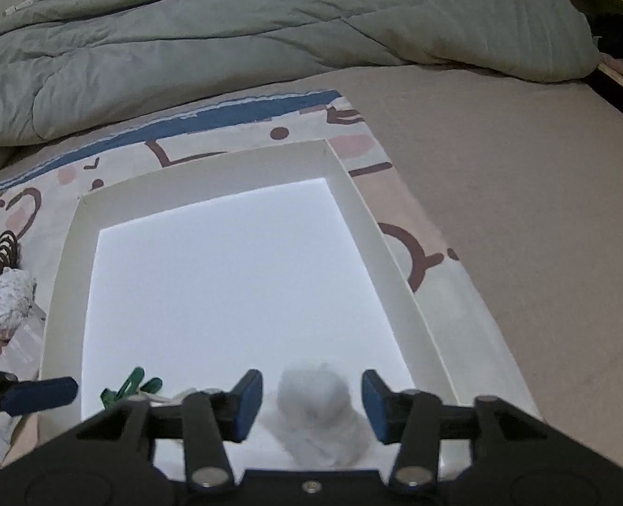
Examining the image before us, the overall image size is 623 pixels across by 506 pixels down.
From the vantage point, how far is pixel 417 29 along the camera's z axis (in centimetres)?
57.3

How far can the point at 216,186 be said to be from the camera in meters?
0.35

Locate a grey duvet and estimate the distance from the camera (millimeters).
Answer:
(261,33), 539 millimeters

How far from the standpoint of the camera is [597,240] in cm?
33.7

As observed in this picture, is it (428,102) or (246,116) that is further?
(428,102)

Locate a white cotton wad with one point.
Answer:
(319, 411)

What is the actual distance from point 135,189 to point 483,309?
13.60 inches

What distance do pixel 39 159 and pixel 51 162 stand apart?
0.334 feet

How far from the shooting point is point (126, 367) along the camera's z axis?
9.43 inches

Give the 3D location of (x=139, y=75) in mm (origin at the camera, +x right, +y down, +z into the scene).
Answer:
(-300, -320, 502)

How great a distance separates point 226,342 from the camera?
0.26m

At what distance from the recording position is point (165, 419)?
0.258 ft

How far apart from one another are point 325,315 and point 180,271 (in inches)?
5.40

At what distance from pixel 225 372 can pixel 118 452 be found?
0.630 feet

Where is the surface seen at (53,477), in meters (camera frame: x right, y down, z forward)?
(-0.048, 0.039, 0.040)

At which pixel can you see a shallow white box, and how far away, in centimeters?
[196,173], 33.6 centimeters

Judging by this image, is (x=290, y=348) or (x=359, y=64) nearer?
(x=290, y=348)

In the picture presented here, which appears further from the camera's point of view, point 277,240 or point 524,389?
point 277,240

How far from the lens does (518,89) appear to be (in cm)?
60.9

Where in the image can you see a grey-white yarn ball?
(11, 299)

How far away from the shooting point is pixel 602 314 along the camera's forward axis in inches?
10.70
